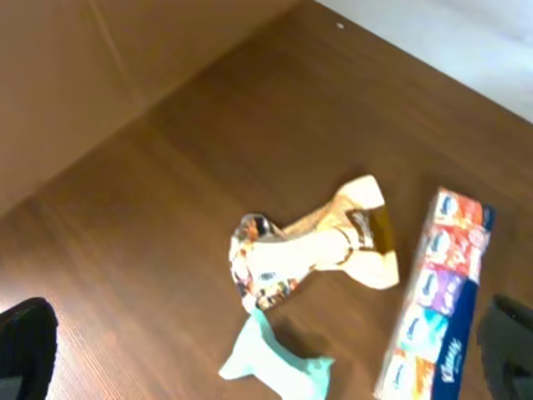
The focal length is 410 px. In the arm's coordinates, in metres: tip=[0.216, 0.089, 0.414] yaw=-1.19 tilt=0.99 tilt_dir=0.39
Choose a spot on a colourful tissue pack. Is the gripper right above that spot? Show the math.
Colourful tissue pack: at (426, 352)
Going straight down, the gripper lands at: (286, 394)
Gap right in the image ~ 0.151 m
Gap up in the image ~ 0.039 m
Image right, in the arm's axes = (cos(yaw), sin(yaw)) = (cos(-1.19), sin(-1.19)) = (0.372, -0.928)
Image up, in the arm's axes = (-sin(yaw), cos(yaw)) = (0.928, 0.372)
Move = gap right * image right + gap up * image up = 0.151 * (0.372, -0.928) + 0.039 * (0.928, 0.372) = (0.092, -0.126) m
New position = tip + move = (0.216, 0.089) + (0.092, -0.126) = (0.308, -0.037) m
Distance to move = sqrt(0.092**2 + (-0.126)**2) = 0.156 m
Lined up (within 0.02 m)? 0.156 >= 0.02, so no
